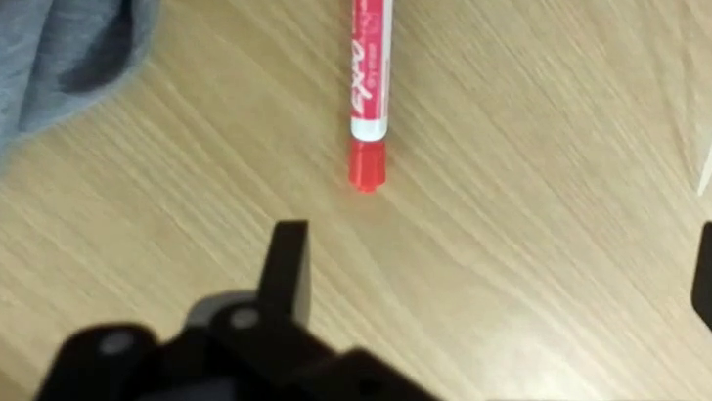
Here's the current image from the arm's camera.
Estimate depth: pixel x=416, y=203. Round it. The depth is 14 inches.
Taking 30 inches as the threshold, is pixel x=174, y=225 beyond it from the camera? no
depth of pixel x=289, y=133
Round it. Looks like 13 inches.
